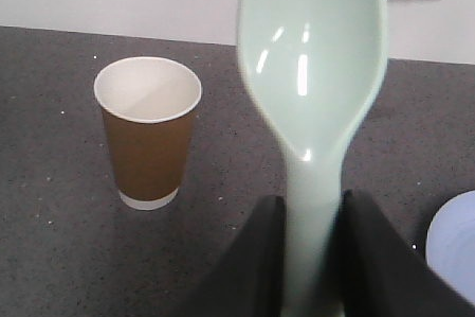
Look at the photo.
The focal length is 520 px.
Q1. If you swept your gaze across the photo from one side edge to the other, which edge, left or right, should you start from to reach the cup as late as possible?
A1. right

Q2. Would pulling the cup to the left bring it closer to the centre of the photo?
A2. no

